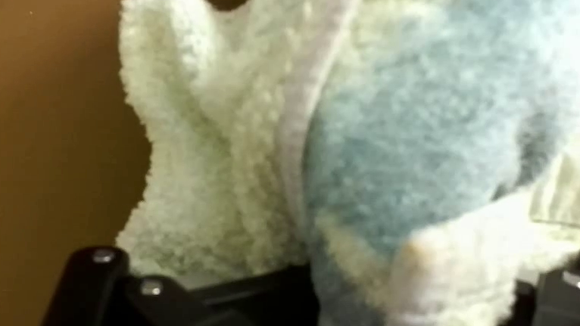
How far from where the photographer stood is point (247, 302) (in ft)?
0.39

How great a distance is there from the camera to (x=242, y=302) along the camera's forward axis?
119mm

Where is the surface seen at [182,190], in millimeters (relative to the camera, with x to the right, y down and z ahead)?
(-28, 7, 141)

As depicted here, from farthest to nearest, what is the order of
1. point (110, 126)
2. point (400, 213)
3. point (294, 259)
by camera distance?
point (110, 126) > point (294, 259) > point (400, 213)

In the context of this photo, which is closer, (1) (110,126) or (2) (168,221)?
(2) (168,221)

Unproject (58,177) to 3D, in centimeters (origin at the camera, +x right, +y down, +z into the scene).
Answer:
(-15.7, 1.0, 36.3)

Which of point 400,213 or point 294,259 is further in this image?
point 294,259

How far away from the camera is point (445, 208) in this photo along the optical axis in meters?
0.11

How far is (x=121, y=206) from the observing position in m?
0.37

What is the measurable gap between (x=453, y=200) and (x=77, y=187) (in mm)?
308

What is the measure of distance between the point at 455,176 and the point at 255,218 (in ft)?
0.15

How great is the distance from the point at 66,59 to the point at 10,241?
0.425ft

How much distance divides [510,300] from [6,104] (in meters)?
0.35

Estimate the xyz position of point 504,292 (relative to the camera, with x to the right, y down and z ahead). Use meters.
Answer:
(0.042, 0.026, 0.114)

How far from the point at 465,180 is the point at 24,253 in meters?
0.33

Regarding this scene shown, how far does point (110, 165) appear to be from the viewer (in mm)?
370

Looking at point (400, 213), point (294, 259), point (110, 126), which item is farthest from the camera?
point (110, 126)

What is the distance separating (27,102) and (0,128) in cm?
2.5

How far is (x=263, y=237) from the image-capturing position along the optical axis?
0.441 ft

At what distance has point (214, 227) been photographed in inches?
5.52

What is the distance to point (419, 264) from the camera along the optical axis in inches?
4.19

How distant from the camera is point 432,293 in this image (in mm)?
107
